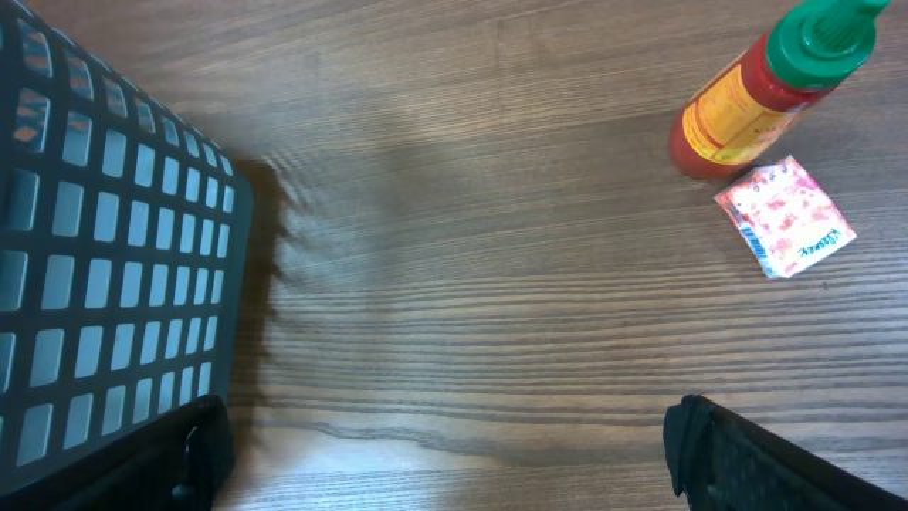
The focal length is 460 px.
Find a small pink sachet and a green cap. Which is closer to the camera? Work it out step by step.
Small pink sachet: at (785, 215), depth ~ 32.0 cm
Green cap: at (819, 46), depth ~ 20.6 cm
Compare the depths: 20.6 < 32.0
Closer to the camera: green cap
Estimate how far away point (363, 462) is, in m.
0.382
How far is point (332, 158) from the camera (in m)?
0.412
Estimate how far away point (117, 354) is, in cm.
26.5
